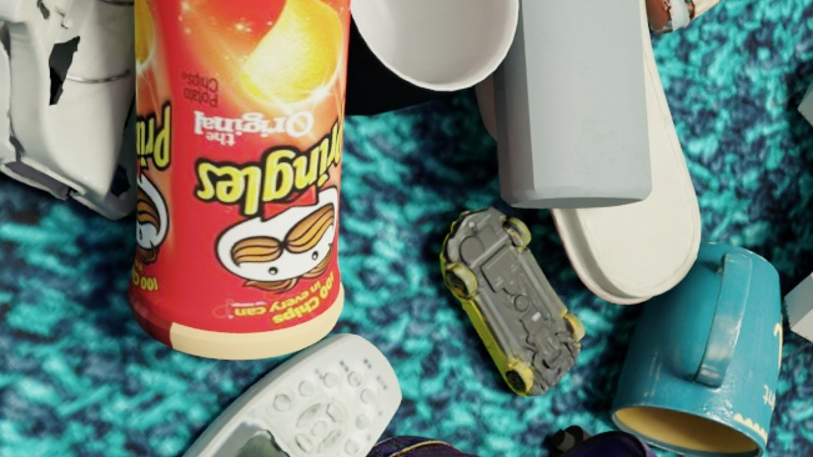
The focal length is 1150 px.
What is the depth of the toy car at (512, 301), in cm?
58.5
